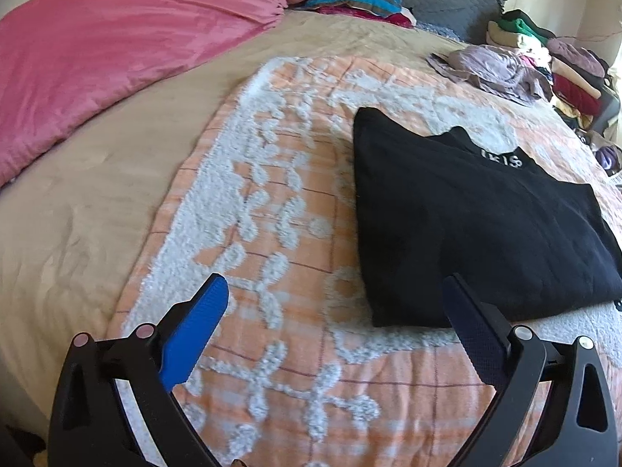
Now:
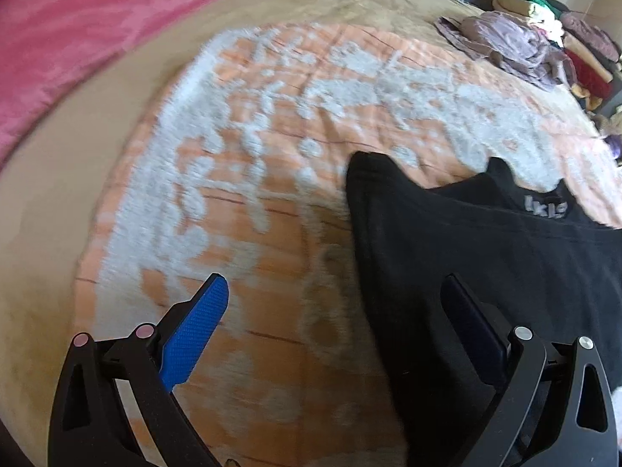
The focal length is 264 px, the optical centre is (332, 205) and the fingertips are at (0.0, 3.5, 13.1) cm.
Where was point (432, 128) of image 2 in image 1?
[413, 116]
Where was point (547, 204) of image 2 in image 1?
[500, 156]
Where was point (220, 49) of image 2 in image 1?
[273, 68]
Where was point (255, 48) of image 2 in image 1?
[296, 69]
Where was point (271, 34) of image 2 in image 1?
[306, 61]
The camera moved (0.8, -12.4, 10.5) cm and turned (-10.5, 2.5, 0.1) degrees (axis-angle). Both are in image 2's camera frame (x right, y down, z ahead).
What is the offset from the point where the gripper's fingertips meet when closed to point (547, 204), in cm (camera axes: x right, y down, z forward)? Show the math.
Match in image 1: (500, 156)
Lens distortion: too large to triangulate
Depth ≈ 20.1 cm
Right of the camera ≈ 21.7 cm
Down from the camera ≈ -0.1 cm
From the fingertips = (right, down, depth) - fingertips = (21.7, -0.1, 20.1) - (0.0, 3.5, 13.1) = (21.7, -3.6, 7.0) cm
Between the fingers? no
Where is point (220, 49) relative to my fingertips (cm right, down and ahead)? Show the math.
Match in image 1: (273, 68)
Lens distortion: too large to triangulate
Depth ≈ 23.6 cm
Right of the camera ≈ -12.4 cm
Down from the camera ≈ -17.3 cm
From the fingertips = (right, down, depth) - fingertips = (-12.4, -17.3, 23.6) - (0.0, 3.5, 13.1) = (-12.4, -20.8, 10.5) cm
Between the fingers? no
